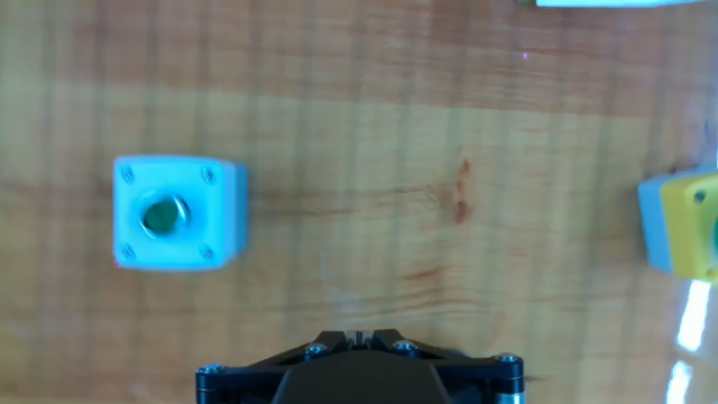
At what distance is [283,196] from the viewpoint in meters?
0.411

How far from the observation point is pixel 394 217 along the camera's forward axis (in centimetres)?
41.4

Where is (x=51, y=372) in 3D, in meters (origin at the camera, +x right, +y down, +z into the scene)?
(-0.259, 0.135, 0.420)

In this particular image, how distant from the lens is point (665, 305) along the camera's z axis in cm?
42.2

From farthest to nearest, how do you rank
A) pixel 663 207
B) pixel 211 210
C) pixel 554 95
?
pixel 554 95 > pixel 663 207 > pixel 211 210

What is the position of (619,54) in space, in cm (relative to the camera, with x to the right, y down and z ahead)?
(20.3, -12.2, 40.2)

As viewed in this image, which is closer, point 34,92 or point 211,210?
point 211,210

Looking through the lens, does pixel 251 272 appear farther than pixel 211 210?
Yes

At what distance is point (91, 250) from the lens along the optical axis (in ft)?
1.354

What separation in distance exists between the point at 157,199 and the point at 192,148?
9.0cm

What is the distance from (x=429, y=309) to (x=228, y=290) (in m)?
0.167

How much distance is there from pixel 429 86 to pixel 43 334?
14.75 inches

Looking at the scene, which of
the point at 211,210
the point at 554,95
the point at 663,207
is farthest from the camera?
the point at 554,95

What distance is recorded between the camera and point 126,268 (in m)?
0.415

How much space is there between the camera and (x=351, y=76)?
40.3 cm

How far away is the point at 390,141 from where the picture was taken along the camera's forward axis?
1.338 feet

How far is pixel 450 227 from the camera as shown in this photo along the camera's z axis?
41.5 cm

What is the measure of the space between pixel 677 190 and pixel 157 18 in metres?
0.407

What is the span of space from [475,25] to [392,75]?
7.6cm

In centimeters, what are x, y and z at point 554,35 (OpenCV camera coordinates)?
(15.1, -13.7, 40.1)

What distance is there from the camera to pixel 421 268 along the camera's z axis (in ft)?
1.370

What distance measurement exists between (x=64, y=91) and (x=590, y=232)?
0.437 m

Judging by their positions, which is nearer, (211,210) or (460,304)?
(211,210)
